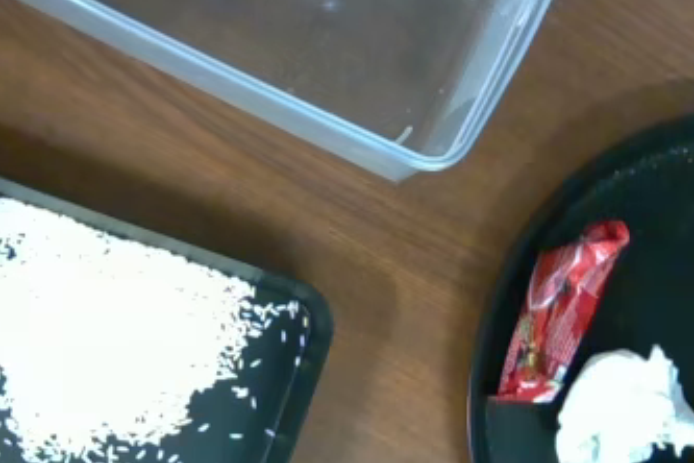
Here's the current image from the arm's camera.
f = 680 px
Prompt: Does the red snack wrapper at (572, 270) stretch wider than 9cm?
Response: No.

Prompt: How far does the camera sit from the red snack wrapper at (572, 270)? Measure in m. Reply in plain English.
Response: Relative to the camera, the red snack wrapper at (572, 270) sits at a depth of 0.37m.

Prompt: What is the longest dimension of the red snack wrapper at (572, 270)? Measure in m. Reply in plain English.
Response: Physically, the red snack wrapper at (572, 270) is about 0.11m in length.

